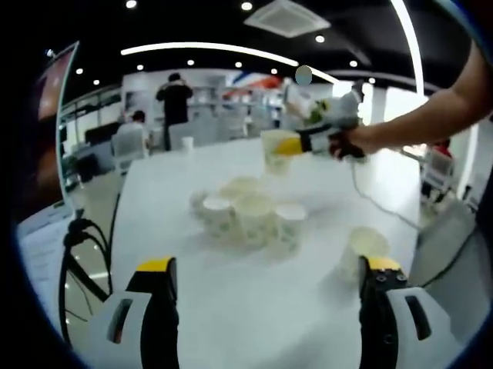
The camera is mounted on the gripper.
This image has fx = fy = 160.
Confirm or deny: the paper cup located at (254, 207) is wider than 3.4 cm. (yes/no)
Yes.
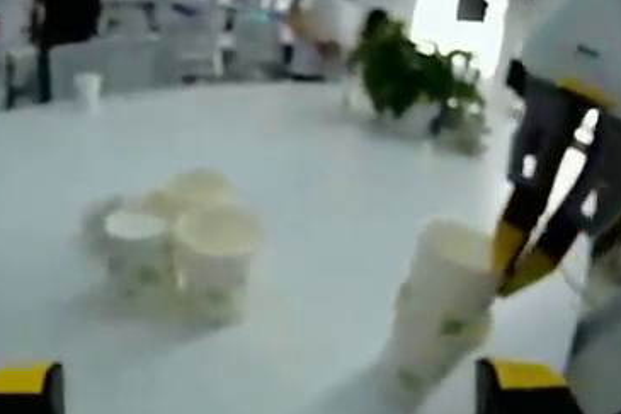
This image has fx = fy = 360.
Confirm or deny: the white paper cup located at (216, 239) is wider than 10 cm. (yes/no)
No.
